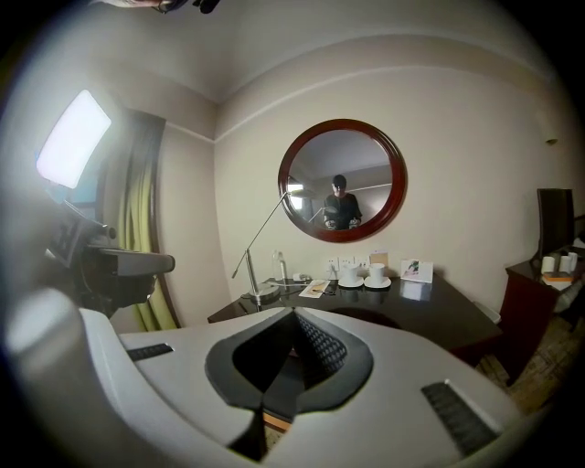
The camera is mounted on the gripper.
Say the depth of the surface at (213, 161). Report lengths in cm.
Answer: Approximately 126.1 cm.
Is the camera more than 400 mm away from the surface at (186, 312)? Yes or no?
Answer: Yes
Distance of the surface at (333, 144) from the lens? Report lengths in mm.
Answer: It's roughly 762 mm from the lens.
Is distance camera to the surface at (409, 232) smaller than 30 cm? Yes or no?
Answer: No
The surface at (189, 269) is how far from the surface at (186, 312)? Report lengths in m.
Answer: ~0.362 m
